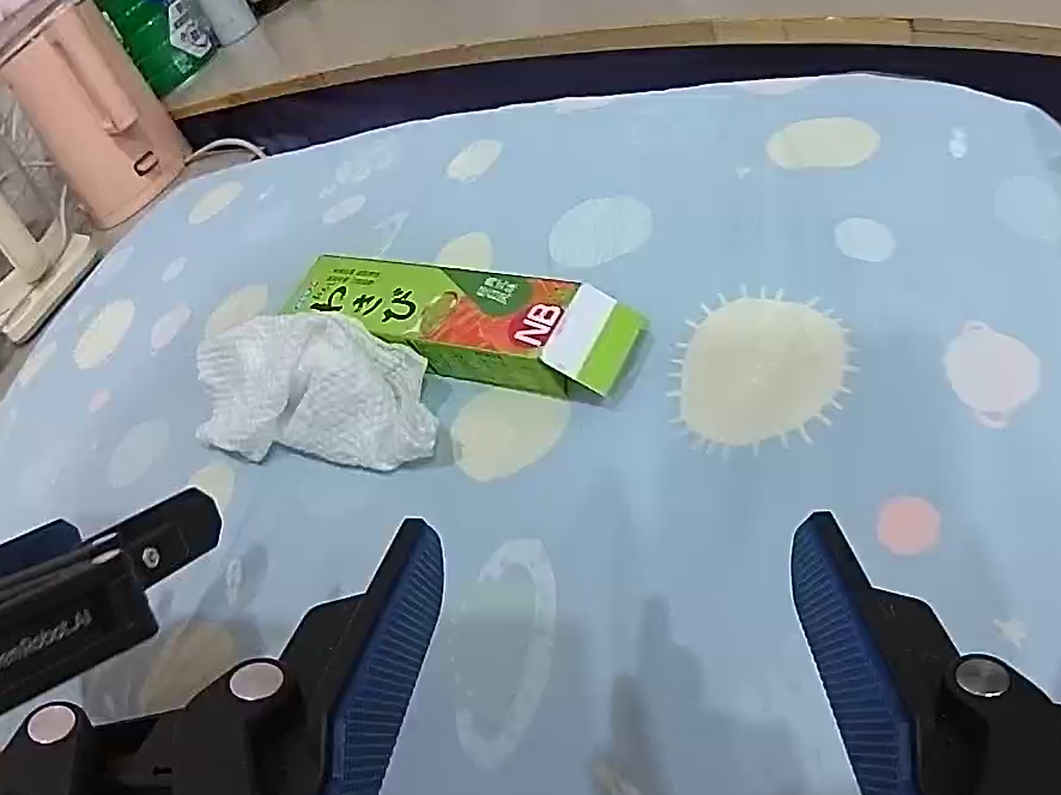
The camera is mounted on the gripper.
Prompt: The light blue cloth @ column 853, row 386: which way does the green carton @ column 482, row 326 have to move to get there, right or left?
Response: Right

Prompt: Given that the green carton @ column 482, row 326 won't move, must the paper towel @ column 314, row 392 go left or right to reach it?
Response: Right

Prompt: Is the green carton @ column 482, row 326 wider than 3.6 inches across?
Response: No

